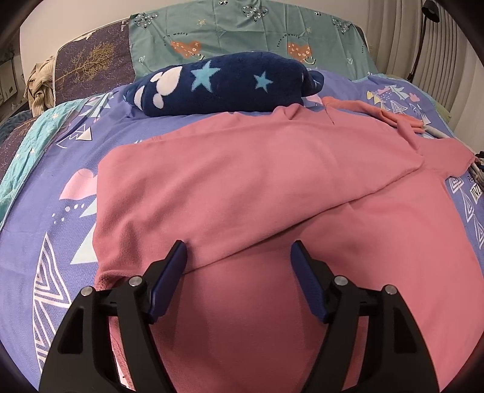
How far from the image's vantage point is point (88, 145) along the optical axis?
0.826ft

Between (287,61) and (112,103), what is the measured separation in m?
0.473

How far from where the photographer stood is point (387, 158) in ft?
0.586

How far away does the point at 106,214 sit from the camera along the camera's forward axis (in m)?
0.121

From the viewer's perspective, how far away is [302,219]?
12.2 centimetres

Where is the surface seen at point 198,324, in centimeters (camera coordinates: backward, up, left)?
(-8.1, -6.8, 2.2)

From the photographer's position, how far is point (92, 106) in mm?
355

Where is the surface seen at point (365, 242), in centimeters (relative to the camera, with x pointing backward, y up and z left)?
(-10.9, -3.3, -9.0)

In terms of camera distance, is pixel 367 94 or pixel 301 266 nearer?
pixel 301 266

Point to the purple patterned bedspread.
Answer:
(45,211)

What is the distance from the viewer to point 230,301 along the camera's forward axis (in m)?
0.090

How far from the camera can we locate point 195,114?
0.269 meters

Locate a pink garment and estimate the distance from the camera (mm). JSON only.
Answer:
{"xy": [257, 187], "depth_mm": 143}

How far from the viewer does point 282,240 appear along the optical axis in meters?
0.116

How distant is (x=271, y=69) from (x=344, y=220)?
0.668 ft

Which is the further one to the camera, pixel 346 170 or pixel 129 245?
pixel 346 170

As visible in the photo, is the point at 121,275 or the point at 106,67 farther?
the point at 106,67

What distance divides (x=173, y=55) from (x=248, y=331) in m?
0.966

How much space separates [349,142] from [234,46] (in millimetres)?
834
